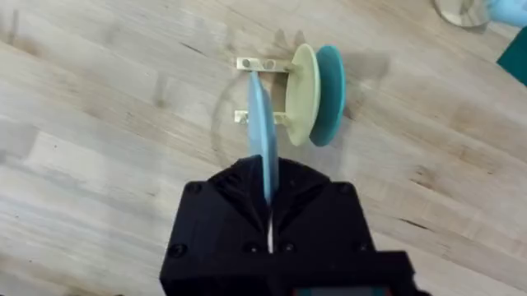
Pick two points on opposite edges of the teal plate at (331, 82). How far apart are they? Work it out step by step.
Actual span ≈ 10.3 cm
Edges: (325, 144), (333, 46)
Span in pixels = √((333 - 325)² + (144 - 46)²) = 98 px
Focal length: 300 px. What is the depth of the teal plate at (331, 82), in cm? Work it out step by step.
Depth = focal length × actual span / span in pixels = 300 × 10.3 / 98 = 31.5 cm
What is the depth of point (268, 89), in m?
0.402
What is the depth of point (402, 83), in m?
0.409
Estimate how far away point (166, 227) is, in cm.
43.9
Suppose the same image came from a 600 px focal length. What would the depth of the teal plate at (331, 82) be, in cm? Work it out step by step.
Depth = focal length × actual span / span in pixels = 600 × 10.3 / 98 = 63.1 cm
